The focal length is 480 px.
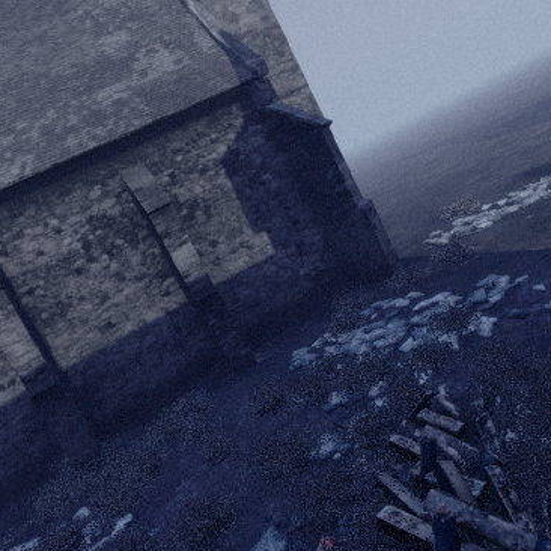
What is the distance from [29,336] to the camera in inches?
449

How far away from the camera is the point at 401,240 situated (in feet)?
58.0

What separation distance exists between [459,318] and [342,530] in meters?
5.05

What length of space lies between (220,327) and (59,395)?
4.03 metres

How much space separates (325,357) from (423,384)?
2.76 meters

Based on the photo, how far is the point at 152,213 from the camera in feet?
39.6

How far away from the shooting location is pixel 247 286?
45.9 ft

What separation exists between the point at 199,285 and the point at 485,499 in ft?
29.1

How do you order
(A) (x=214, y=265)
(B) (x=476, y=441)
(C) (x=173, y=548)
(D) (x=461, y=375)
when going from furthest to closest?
(A) (x=214, y=265), (D) (x=461, y=375), (C) (x=173, y=548), (B) (x=476, y=441)

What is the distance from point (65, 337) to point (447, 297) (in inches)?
372

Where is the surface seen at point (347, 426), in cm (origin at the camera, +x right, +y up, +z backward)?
(115, -239, -775)

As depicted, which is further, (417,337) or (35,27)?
(35,27)

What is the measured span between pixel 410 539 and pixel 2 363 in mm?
11024

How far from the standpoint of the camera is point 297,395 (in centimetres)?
914

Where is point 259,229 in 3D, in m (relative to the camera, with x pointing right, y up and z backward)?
(-0.44, 1.37, -14.04)

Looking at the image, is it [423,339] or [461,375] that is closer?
[461,375]

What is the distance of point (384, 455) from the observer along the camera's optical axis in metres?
6.10

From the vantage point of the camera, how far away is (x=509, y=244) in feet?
38.5

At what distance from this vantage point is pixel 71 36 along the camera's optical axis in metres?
14.3

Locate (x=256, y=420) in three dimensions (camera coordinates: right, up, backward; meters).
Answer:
(-0.36, -2.87, -9.74)

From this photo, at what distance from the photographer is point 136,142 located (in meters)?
12.9

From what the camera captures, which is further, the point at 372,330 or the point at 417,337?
the point at 372,330

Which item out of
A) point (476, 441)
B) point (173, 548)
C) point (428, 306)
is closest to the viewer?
point (476, 441)
